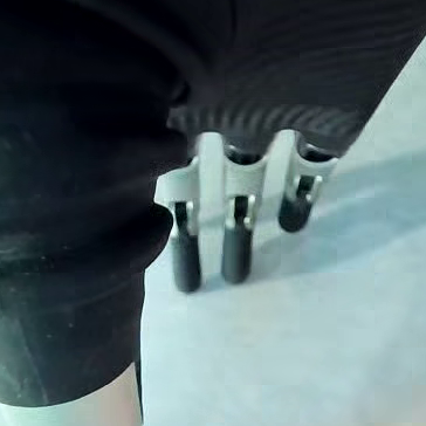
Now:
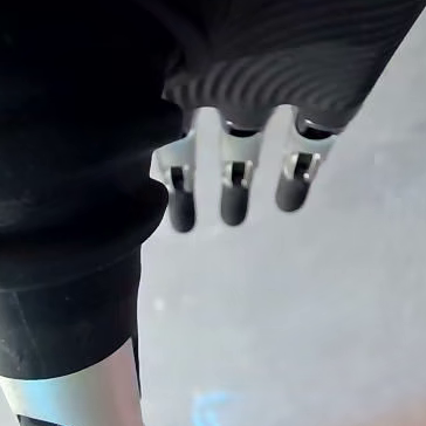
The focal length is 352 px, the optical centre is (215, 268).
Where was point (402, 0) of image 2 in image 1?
on the gripper
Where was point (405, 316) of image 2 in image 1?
[382, 230]
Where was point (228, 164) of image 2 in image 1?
moved
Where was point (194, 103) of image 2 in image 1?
on the gripper
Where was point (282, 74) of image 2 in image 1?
on the gripper
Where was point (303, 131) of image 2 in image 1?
on the gripper
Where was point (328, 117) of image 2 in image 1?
on the gripper
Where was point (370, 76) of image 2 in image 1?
on the gripper
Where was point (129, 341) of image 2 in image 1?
on the gripper
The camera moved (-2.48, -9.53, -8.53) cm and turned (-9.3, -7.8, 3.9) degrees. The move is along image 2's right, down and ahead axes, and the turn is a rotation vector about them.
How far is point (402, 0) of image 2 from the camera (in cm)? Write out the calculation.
Match in image 1: it moves with the camera, so can't triangulate
Estimated depth ≈ 6.6 cm
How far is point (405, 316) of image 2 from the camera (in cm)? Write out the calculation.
Match in image 1: (382, 230)
Lens distortion: small
Corrected for the turn = (382, 230) rotated by (9.3, 7.8, -3.9) degrees = (447, 150)
Shift in y = 150 − 316 = -166 px
Pixels from centre = 150 − 268 = -118 px
Depth = (focal length × move down − pixels from centre × move ahead) / shift = (352 × (-9.53) − (-118) × (-8.53)) / (-166) = (-3354.56 − 1006.54) / (-166) = -4361.1 / (-166) = 26.3 cm
